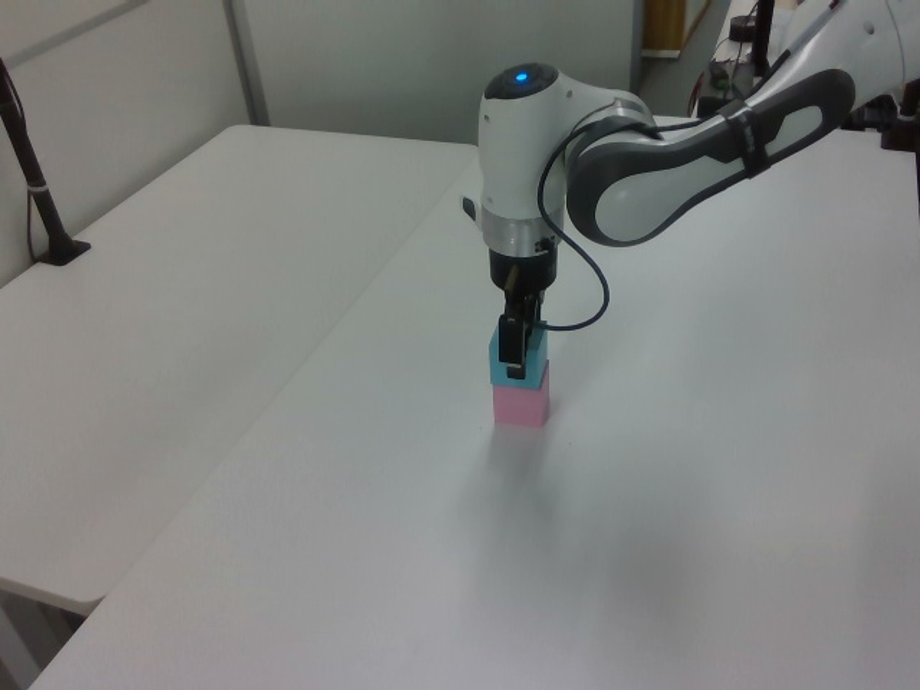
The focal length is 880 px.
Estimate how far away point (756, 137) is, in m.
0.755
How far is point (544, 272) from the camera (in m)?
0.938
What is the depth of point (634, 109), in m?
0.834
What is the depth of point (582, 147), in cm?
80.9
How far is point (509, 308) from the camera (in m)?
0.962
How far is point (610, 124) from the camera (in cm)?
80.9
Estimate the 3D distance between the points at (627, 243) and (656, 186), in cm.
6.4
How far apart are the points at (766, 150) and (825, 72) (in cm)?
7.7
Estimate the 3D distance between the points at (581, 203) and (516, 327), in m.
0.193
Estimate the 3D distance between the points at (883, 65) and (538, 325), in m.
0.470
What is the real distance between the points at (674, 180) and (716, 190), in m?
0.045
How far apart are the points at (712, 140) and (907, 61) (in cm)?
18.5
